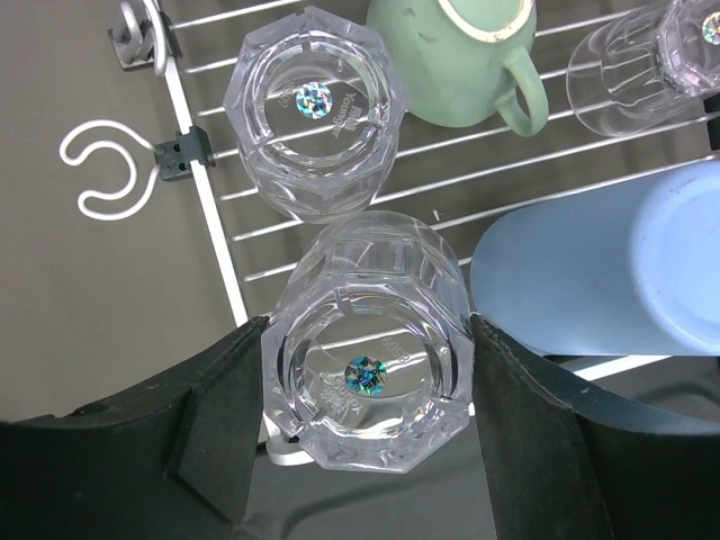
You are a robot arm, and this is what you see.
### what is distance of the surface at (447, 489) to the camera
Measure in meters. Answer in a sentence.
Seen from the camera, the surface at (447, 489) lies at a depth of 0.31 m.

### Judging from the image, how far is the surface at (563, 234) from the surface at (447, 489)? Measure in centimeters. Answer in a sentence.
Between the surface at (563, 234) and the surface at (447, 489), the distance is 23 cm.

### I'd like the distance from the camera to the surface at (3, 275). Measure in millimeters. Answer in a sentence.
The estimated depth of the surface at (3, 275) from the camera is 278 mm.

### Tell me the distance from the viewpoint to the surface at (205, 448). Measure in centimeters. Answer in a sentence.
The distance between the lens and the surface at (205, 448) is 9 cm.

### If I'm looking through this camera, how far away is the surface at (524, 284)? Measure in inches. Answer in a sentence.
The surface at (524, 284) has a depth from the camera of 8 in.

